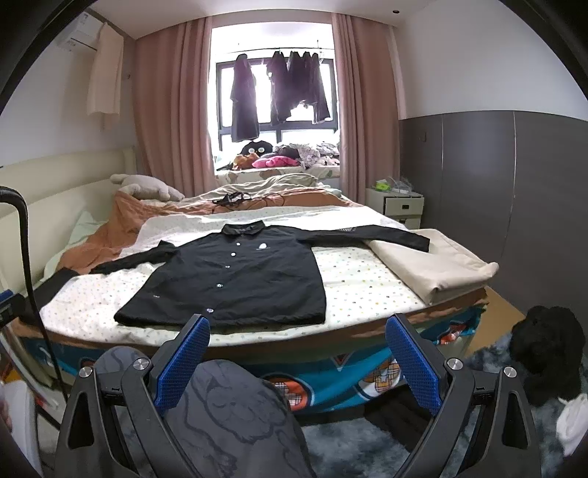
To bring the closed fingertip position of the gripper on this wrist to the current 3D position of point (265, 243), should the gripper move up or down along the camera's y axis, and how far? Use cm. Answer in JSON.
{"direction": "up", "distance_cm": 6.9}

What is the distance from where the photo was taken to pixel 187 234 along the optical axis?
1.034 metres

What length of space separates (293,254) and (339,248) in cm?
15.8

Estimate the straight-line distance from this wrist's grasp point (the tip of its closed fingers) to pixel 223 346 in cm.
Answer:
33.2

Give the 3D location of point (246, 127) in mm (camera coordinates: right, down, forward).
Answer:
(-538, -1310, 2063)

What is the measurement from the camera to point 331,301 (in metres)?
0.491

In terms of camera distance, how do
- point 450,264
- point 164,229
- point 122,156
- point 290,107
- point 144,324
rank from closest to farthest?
point 144,324 < point 450,264 < point 164,229 < point 122,156 < point 290,107

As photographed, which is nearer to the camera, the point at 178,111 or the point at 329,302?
the point at 329,302

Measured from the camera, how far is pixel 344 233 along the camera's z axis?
2.502 feet

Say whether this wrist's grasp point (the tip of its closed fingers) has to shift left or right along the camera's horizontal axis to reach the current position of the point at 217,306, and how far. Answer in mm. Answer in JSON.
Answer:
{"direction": "left", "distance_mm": 182}

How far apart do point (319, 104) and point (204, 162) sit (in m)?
1.300

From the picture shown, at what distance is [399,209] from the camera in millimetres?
1709

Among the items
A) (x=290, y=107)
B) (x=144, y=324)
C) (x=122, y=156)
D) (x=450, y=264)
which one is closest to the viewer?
(x=144, y=324)

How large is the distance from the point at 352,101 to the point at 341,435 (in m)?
2.242

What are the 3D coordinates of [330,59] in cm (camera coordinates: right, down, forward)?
(43.9, -256.9, 216.3)

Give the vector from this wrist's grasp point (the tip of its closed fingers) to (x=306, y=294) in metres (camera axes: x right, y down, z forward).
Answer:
(0.020, 0.061, 0.380)

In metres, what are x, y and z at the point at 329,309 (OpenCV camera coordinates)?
(0.069, 0.122, 0.468)

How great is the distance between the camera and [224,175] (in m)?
1.925

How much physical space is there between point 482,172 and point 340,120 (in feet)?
4.212

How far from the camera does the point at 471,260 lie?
544mm

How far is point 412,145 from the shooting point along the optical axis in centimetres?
174.0

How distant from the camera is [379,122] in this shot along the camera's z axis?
1.754 meters

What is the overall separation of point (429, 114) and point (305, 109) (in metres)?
1.546

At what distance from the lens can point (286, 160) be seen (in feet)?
6.760

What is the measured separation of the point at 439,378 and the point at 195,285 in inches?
23.78

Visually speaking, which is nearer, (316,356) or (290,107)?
(316,356)

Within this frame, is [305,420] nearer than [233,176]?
Yes
